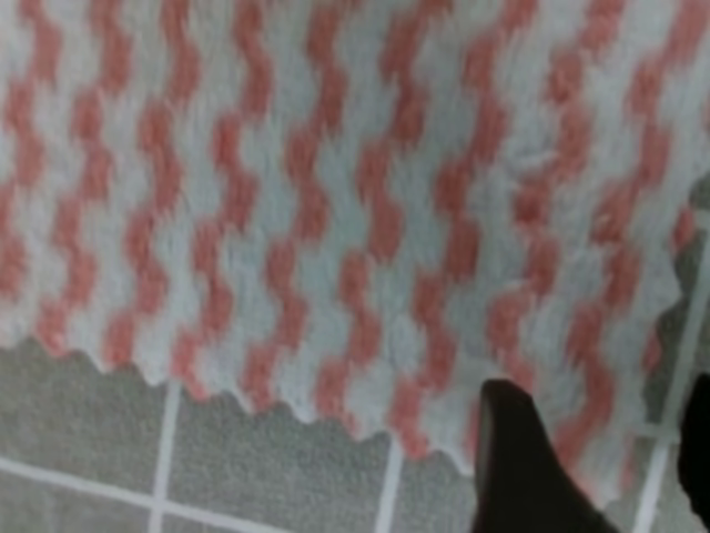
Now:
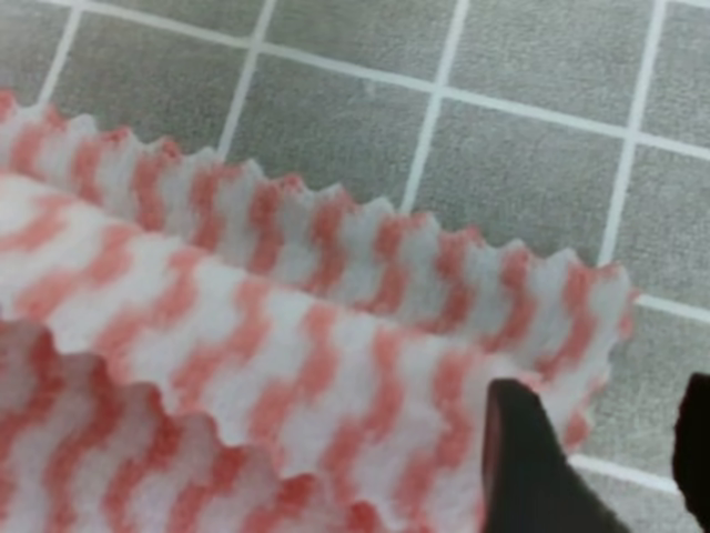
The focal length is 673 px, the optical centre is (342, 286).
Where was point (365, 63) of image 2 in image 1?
out of view
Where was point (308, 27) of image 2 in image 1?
out of view
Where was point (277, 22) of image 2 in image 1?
out of view
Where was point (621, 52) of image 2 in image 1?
out of view
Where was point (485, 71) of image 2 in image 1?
out of view
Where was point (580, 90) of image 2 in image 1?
out of view
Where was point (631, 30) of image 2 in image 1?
out of view
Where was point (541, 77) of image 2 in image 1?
out of view
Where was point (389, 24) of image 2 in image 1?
out of view
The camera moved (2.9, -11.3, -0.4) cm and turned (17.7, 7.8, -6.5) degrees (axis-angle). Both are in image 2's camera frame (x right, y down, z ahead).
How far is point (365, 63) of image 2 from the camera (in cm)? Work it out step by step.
Match in image 1: out of view, so can't triangulate
Depth by eye: about 19.7 cm
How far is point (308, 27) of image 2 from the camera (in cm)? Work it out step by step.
Match in image 1: out of view, so can't triangulate
Depth by eye: about 19.9 cm
